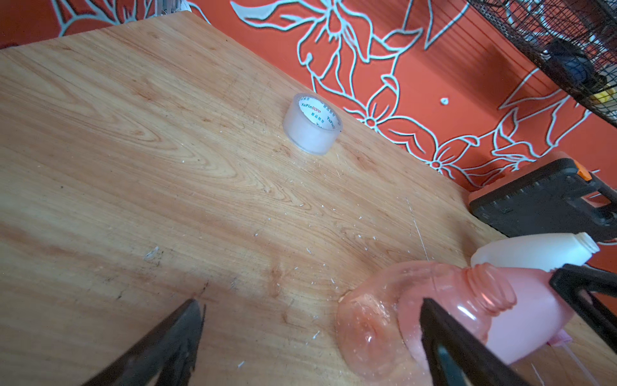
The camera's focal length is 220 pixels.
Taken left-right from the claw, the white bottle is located 33.3 centimeters to the right.
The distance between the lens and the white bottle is 30.8 centimeters.
